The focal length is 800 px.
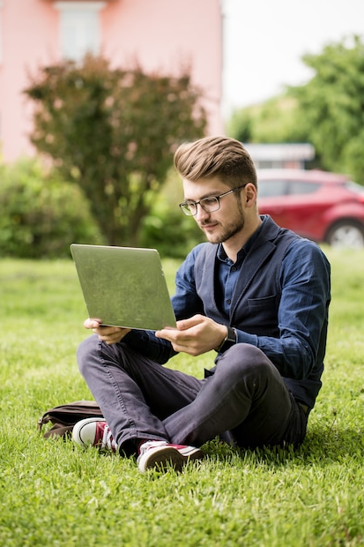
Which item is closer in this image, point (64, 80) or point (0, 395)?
point (0, 395)

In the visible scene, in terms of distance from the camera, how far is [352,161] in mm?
34847

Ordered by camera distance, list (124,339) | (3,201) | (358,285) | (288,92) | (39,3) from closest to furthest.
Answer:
(124,339)
(358,285)
(3,201)
(39,3)
(288,92)

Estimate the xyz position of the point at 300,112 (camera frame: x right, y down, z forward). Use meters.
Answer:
(5.26, -7.12, 35.50)

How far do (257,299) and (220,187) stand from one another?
1.59 ft

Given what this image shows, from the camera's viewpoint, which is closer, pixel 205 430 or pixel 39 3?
pixel 205 430

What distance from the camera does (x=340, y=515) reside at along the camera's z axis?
2621 mm

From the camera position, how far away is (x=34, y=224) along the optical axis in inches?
509

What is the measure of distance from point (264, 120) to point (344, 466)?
52.7 m

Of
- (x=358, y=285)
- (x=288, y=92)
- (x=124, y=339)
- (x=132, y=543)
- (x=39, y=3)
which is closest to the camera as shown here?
(x=132, y=543)

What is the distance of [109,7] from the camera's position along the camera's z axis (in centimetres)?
2165

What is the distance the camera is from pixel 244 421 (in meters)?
3.27

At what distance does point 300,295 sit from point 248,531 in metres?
0.98

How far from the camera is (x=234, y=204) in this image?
331 centimetres

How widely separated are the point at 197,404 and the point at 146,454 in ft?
0.96

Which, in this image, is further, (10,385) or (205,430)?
(10,385)

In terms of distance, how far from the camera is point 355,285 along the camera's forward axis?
30.7 ft

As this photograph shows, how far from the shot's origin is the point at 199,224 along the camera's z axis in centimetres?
331

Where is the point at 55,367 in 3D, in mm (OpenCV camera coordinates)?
(-832, 615, 5258)

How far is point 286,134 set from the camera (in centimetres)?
4809

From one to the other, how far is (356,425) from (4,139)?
19.5 meters

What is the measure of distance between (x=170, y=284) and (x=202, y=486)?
19.7 ft

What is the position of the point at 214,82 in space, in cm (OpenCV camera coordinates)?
(87, -506, 2129)
